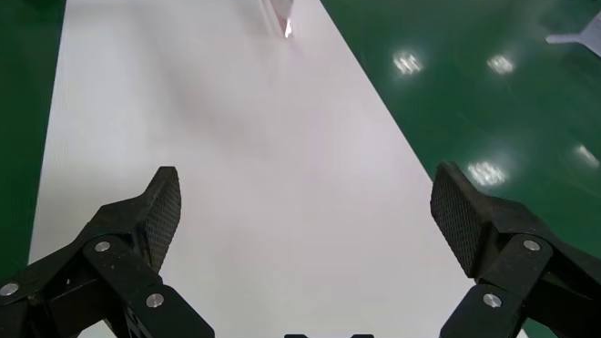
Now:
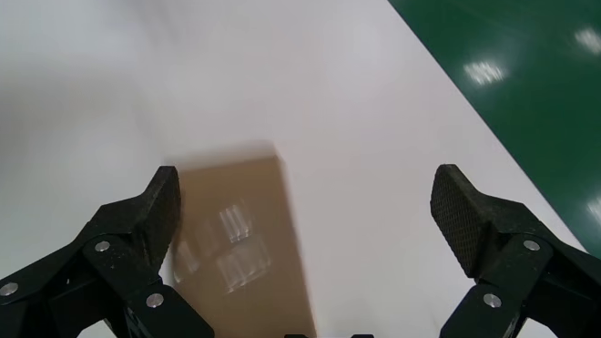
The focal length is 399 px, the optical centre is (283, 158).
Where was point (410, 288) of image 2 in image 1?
out of view
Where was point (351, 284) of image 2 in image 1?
out of view
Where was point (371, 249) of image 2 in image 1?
out of view
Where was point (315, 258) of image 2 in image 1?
out of view
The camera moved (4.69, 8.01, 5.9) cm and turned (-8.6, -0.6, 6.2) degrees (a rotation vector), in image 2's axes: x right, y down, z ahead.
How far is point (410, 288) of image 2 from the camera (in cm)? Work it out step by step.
Same point in image 1: out of view, so can't triangulate
Depth ≈ 38.4 cm
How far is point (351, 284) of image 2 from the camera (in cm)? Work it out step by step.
Same point in image 1: out of view, so can't triangulate
Depth ≈ 38.6 cm
